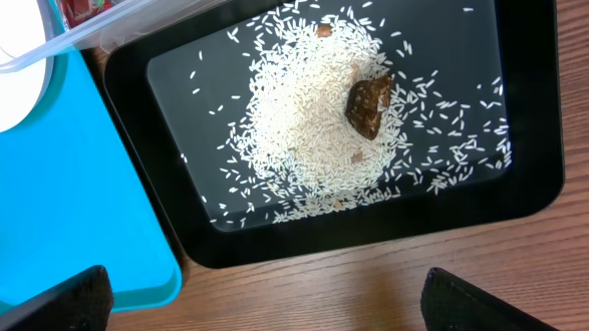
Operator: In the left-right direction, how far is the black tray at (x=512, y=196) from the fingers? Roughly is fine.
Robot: It comes to 7 inches to the right.
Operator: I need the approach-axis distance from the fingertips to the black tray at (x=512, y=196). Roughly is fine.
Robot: Close to 5 inches.
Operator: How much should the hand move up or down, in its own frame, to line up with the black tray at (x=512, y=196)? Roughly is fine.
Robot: It's 2 inches down in the gripper's frame.
